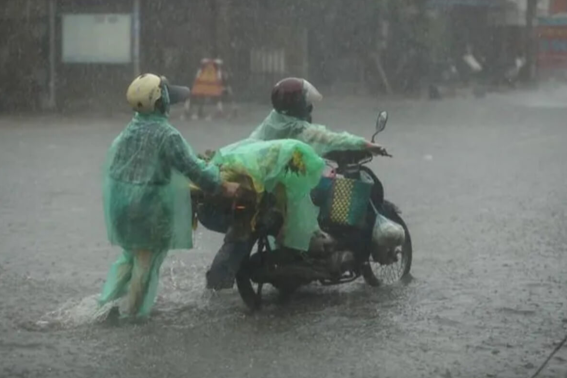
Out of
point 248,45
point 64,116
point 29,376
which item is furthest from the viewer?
point 248,45

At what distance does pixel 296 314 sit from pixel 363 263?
2.46ft

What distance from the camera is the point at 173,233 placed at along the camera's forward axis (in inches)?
273

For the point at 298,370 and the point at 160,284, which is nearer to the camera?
the point at 298,370

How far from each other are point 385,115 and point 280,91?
2.39ft

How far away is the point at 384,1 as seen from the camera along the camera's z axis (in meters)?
36.1

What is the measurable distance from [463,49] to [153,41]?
18.3 metres

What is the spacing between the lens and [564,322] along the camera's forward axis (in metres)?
7.20

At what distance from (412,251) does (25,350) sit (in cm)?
391

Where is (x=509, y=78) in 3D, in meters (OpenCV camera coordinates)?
(8.92, -4.36, 46.77)

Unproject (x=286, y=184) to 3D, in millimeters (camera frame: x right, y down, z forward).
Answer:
(16, -25, 7152)

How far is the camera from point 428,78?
40745 mm

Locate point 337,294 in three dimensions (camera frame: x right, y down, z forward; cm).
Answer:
(36, 71, 792)

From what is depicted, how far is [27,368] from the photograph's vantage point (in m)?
6.15

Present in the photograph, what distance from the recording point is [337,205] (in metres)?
7.62

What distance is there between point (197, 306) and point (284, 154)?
1.18 meters

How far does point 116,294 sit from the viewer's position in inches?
281

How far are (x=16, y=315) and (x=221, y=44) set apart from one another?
79.0 ft

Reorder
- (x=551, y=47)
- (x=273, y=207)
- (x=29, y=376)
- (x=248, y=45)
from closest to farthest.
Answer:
1. (x=29, y=376)
2. (x=273, y=207)
3. (x=248, y=45)
4. (x=551, y=47)

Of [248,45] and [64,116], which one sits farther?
[248,45]

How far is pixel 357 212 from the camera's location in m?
7.64

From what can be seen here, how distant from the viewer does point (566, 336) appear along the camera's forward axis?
6.20 metres

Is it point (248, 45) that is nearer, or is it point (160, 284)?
point (160, 284)
